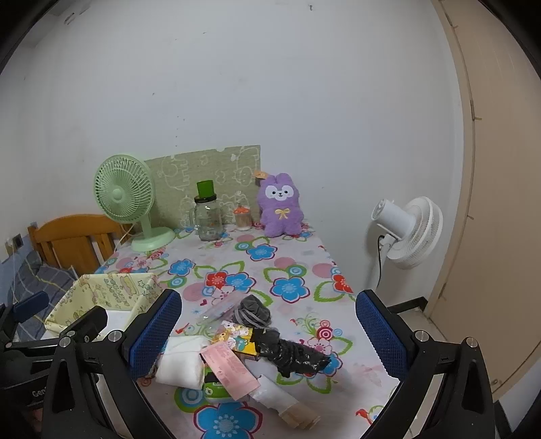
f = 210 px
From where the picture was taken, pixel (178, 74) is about 53.5 cm away.
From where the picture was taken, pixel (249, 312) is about 29.8 cm away.
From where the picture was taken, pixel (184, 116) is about 60.8 cm away.
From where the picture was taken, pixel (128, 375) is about 4.4 cm away.
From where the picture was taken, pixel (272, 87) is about 59.3 cm away.
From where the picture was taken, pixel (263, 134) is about 66.3 cm away.
